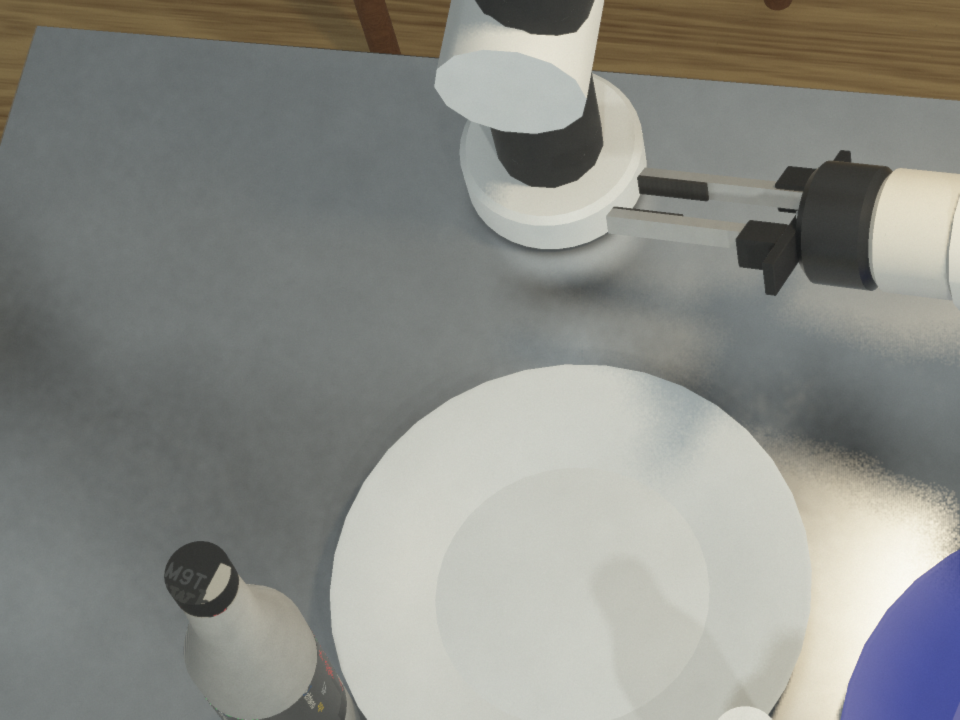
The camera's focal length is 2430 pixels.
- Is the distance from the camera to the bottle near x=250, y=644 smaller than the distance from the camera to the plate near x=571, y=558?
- Yep
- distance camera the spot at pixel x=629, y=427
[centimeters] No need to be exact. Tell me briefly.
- I'd say 131 cm.
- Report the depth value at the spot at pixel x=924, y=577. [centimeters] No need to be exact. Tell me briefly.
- The spot at pixel x=924, y=577 sits about 124 cm away.
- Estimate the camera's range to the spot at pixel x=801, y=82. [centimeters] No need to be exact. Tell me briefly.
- Roughly 231 cm from the viewpoint.
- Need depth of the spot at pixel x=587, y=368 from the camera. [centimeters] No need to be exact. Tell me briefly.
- It's about 132 cm away.
